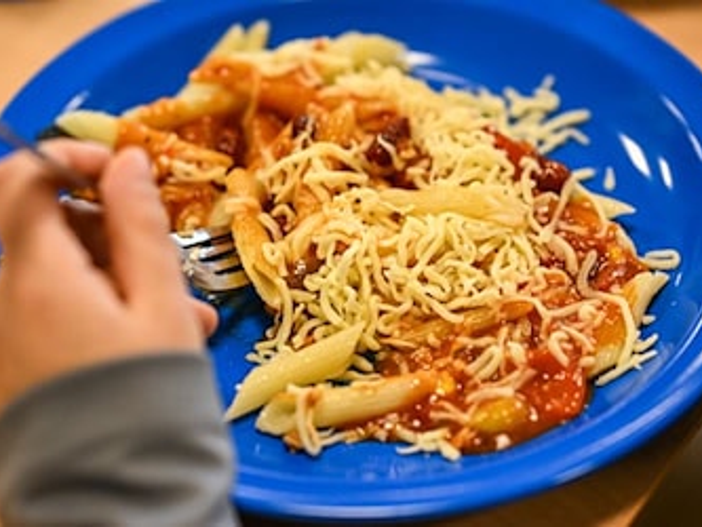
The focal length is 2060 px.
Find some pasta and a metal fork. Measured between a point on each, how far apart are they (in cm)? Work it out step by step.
Pasta: pixel (397, 243), depth ≈ 62.4 cm
Metal fork: pixel (192, 245), depth ≈ 63.0 cm
Gap across the image ≈ 6.2 cm
Depth gap = 63.0 - 62.4 = 0.6 cm
Total distance = sqrt(gap across the image^2 + depth gap^2) = sqrt(6.2^2 + 0.6^2) = 6.2 cm
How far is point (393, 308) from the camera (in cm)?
61.3
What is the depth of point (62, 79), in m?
0.699
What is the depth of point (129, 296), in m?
0.460
